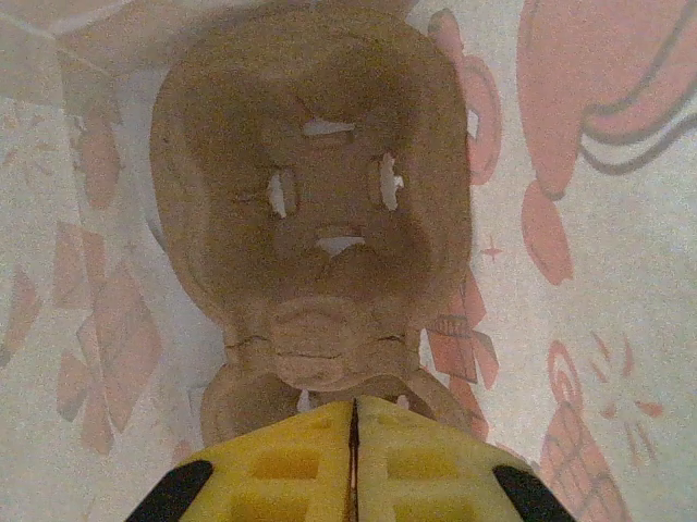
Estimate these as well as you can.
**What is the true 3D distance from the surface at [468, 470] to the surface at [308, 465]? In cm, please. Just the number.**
2.5

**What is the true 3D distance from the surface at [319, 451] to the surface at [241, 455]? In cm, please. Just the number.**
1.3

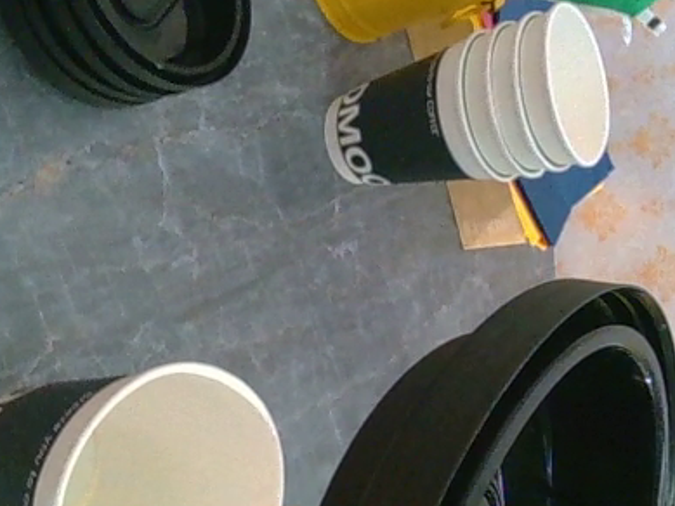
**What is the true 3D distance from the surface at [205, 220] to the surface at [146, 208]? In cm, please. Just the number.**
3.7

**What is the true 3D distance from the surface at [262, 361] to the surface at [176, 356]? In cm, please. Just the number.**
6.1

